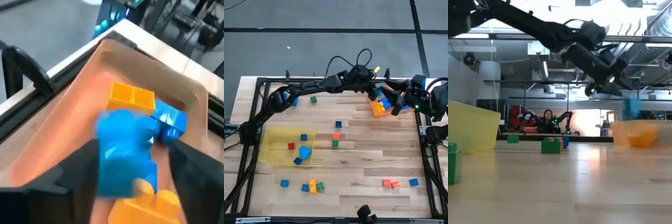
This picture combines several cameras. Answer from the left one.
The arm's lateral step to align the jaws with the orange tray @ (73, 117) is 7 cm to the left.
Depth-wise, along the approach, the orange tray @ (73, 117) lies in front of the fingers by 17 cm.
